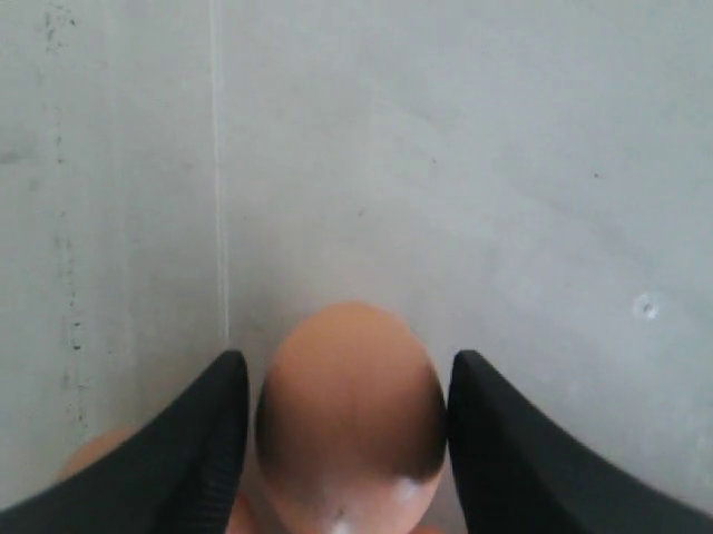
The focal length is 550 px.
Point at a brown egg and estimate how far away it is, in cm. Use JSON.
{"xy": [350, 422], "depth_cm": 10.5}
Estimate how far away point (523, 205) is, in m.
0.149
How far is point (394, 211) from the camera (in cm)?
14.7
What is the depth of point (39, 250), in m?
0.141
